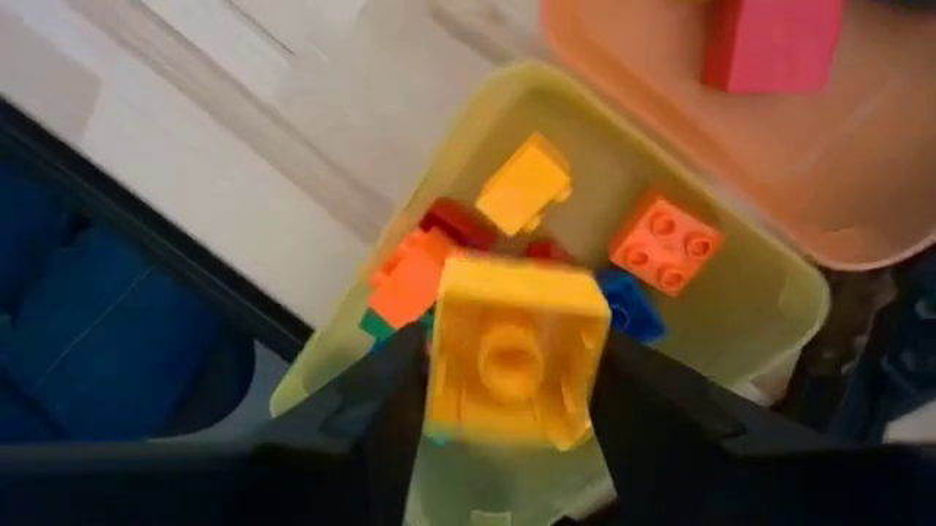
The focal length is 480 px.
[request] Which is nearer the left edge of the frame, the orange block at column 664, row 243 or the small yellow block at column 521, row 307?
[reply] the small yellow block
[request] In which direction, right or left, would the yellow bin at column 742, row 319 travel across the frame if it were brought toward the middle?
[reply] left
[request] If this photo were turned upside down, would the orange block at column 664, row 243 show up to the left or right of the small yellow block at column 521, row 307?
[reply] left
